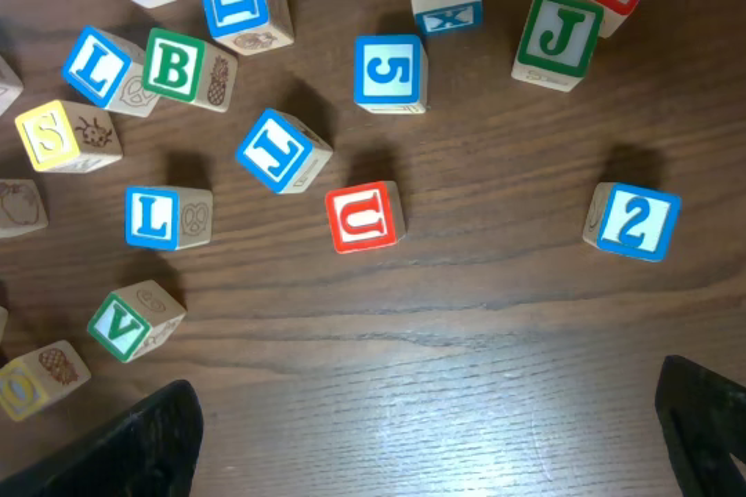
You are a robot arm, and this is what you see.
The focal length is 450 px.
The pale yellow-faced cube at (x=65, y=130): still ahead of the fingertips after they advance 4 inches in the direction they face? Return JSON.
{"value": true}
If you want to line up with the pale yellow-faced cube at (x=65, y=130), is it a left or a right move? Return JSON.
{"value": "left"}
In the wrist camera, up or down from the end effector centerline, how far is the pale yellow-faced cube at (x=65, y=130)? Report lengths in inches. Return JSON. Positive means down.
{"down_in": -1.2}
